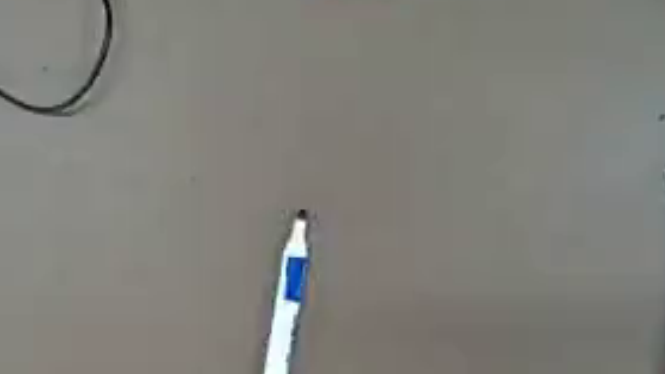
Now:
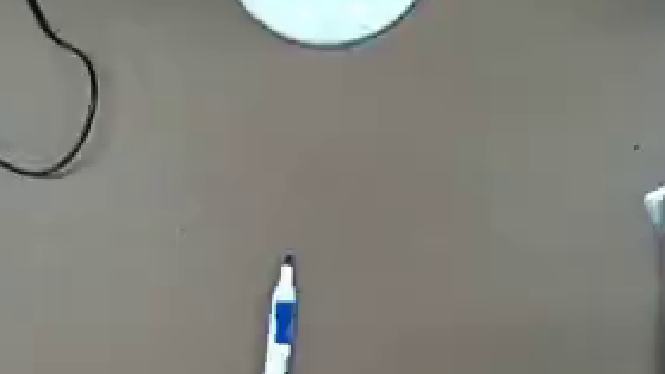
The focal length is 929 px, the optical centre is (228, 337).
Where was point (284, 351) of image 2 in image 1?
[293, 308]
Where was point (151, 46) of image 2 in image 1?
out of view
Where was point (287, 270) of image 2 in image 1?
[300, 224]
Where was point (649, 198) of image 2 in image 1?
out of view
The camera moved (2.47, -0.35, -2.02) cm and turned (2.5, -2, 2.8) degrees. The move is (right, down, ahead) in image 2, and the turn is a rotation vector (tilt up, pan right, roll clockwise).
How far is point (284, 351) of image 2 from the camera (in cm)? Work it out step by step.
Match in image 1: (293, 308)
Lens distortion: small
Without the rotation = (293, 308) rotated by (-2.5, 2, -2.8) degrees = (325, 345)
Disparity in x = 325 - 284 = 41 px
Pixels from centre = 325 - 228 = 97 px
Depth = (focal length · move right - pixels from centre · move ahead) / disparity = (929 · 2.47 - 97 · (-2.02)) / 41 = (2294.63 - (-195.94)) / 41 = 2490.57 / 41 = 60.7 cm
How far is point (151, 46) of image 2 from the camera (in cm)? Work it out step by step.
Match in image 1: out of view, so can't triangulate
Depth ≈ 60.7 cm
